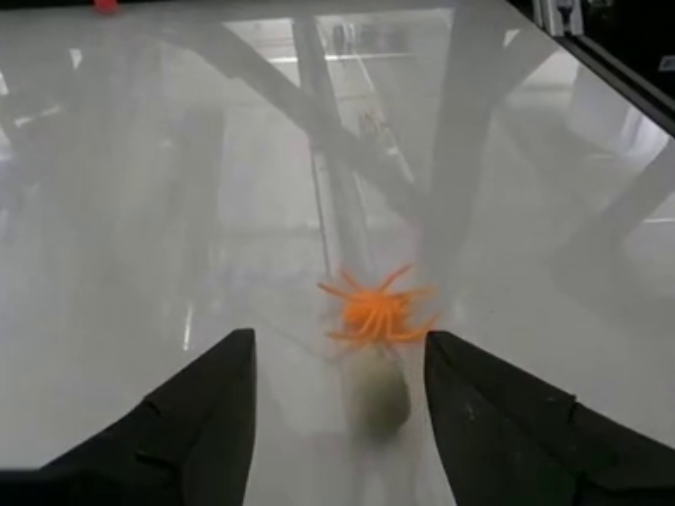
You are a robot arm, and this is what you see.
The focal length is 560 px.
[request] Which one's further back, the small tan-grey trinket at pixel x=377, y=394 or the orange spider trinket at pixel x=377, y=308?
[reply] Depth comparison of the small tan-grey trinket at pixel x=377, y=394 and the orange spider trinket at pixel x=377, y=308: the farther is the orange spider trinket.
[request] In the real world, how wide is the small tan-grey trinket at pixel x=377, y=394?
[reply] The small tan-grey trinket at pixel x=377, y=394 is roughly 16 millimetres across.
